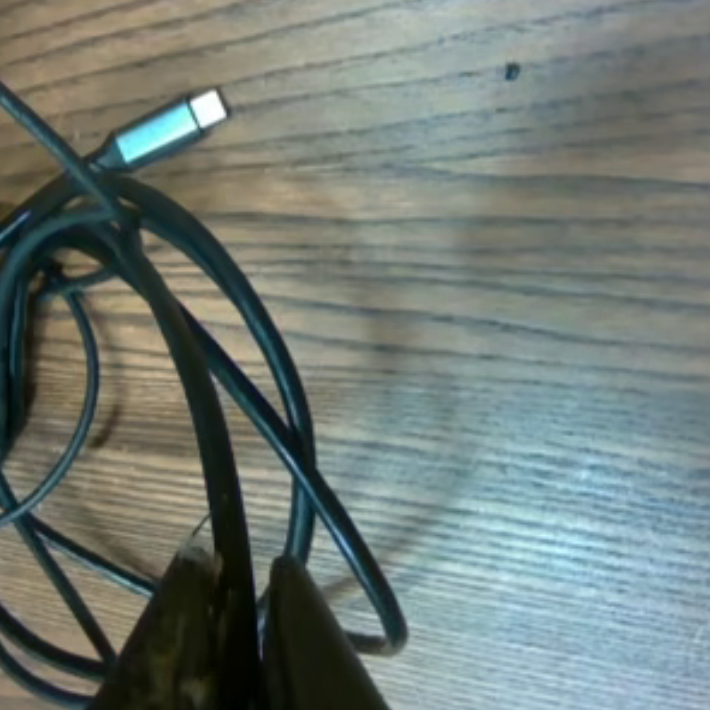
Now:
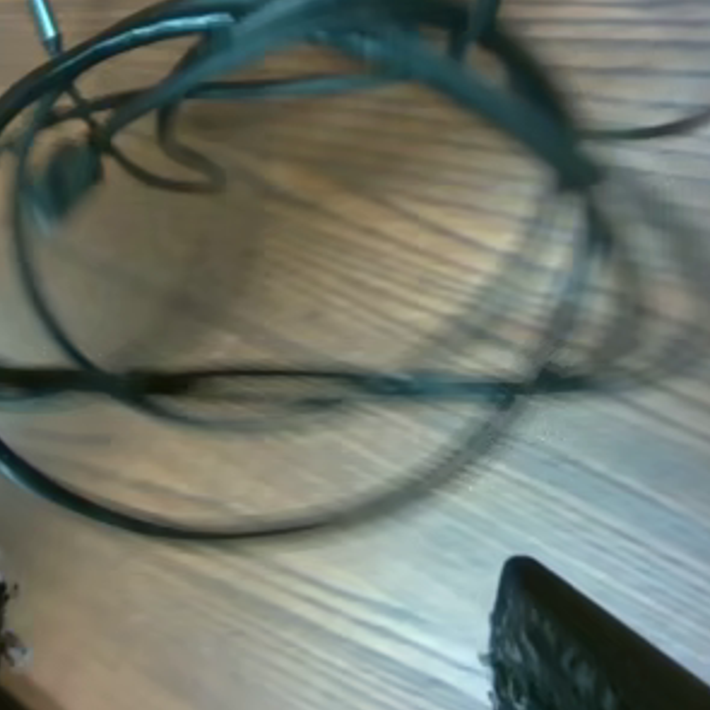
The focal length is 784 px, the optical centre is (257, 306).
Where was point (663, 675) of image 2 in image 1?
on the gripper
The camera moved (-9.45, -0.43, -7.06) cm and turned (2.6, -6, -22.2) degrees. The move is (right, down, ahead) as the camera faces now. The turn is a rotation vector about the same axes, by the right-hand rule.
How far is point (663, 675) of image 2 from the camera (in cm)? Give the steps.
Same point in image 1: it moves with the camera, so can't triangulate
Depth ~ 6.5 cm
